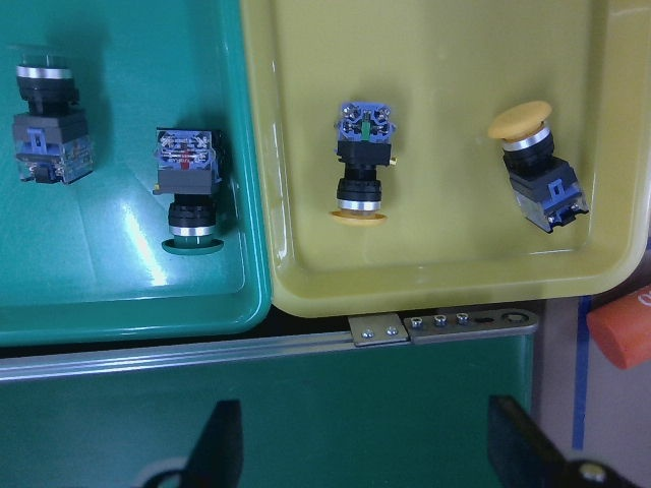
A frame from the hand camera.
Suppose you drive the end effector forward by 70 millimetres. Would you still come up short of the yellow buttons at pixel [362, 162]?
yes

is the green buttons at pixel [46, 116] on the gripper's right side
no

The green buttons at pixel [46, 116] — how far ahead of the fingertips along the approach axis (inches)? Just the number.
4.7

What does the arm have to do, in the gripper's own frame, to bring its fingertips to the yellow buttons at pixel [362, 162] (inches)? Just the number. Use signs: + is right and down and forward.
(0.4, -3.6, 5.4)

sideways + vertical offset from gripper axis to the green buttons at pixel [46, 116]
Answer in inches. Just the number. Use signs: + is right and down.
(-6.7, -4.6)

